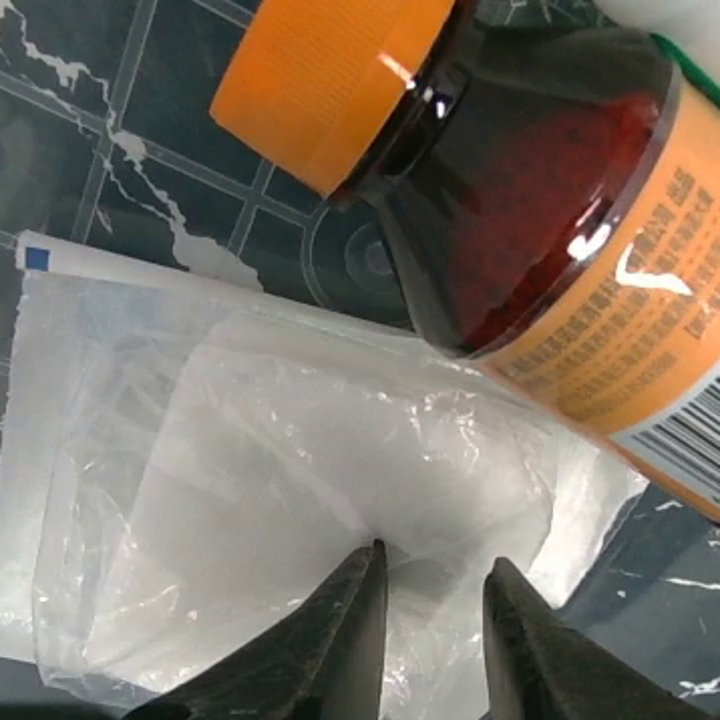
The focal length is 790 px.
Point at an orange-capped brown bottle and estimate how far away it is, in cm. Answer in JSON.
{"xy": [598, 242], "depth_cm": 8.4}
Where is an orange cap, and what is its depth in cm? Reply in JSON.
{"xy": [328, 57], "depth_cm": 7.8}
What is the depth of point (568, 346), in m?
0.09
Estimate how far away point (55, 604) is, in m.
0.16
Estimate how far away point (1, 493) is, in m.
0.14
